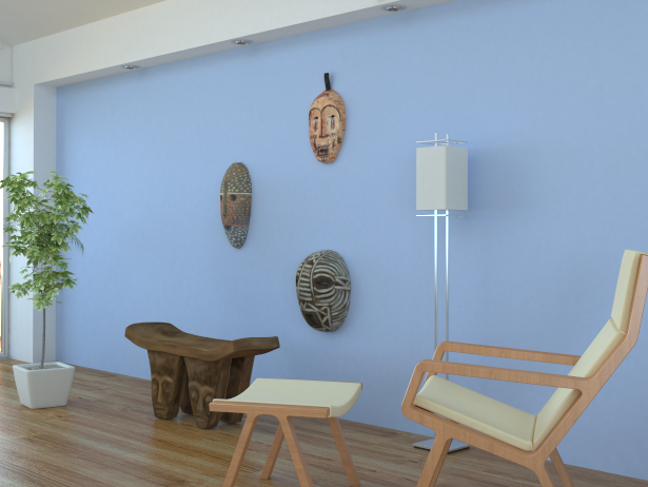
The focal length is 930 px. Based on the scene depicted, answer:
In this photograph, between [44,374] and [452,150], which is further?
[44,374]

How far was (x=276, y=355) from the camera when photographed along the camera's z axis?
5.61 m

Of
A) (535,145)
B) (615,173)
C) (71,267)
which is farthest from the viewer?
(71,267)

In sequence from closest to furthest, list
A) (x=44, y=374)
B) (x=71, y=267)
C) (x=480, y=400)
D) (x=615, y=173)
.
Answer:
(x=480, y=400)
(x=615, y=173)
(x=44, y=374)
(x=71, y=267)

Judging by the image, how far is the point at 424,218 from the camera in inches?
190

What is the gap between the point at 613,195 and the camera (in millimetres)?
4105

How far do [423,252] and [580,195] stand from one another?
92 cm

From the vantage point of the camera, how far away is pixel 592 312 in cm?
418

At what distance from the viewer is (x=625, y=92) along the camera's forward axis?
160 inches

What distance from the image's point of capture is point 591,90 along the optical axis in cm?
417

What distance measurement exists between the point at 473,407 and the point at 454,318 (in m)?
1.21

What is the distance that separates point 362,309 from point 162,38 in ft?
7.61

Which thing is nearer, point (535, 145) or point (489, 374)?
point (489, 374)

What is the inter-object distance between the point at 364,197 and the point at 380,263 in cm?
37

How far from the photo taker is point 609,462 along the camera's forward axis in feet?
13.6

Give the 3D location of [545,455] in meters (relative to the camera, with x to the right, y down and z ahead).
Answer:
(0.72, 0.69, 3.10)

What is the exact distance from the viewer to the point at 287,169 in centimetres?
554

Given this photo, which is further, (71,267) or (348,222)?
(71,267)

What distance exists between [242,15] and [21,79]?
2723mm

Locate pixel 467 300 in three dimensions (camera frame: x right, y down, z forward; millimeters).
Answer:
(704, 282, 4645)

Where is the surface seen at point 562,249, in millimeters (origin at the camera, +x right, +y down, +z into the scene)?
(1076, 25, 4281)

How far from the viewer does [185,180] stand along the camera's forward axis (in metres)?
6.22

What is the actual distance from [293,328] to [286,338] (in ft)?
0.30
